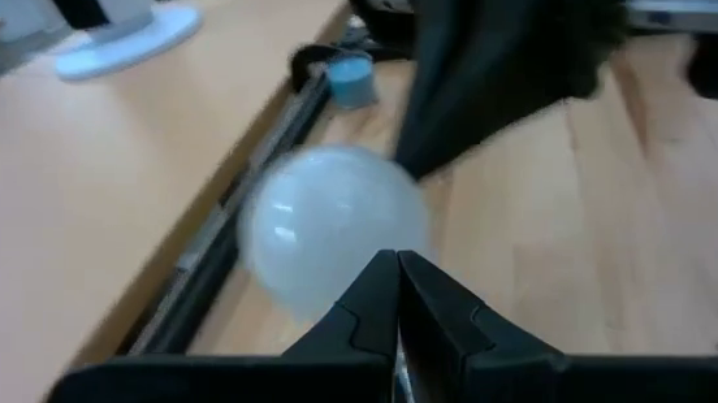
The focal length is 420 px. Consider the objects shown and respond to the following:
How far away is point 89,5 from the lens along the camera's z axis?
0.71 metres

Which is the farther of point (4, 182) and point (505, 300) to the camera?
point (4, 182)

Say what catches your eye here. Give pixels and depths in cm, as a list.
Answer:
- small blue cap (354, 81): 43.3 cm

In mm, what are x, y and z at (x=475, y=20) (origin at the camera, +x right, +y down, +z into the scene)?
(41, -63, 146)

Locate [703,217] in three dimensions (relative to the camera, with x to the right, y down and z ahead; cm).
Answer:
(21.3, 1.0, 25.8)

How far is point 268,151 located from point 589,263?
0.28 metres

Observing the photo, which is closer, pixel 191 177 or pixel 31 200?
pixel 191 177

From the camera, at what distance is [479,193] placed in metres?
0.32

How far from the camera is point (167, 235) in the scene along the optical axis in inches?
13.81

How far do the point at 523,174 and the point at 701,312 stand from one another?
0.14 metres

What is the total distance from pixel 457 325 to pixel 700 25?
12.8cm

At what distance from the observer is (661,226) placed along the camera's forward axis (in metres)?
0.26

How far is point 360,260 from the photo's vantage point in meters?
0.12

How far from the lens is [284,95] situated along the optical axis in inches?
20.48

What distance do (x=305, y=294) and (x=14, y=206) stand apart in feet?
1.57

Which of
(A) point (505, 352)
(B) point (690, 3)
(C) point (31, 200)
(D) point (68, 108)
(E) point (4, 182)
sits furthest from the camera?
(D) point (68, 108)

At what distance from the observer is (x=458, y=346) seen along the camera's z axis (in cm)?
6.1

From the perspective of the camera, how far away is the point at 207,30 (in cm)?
78.7
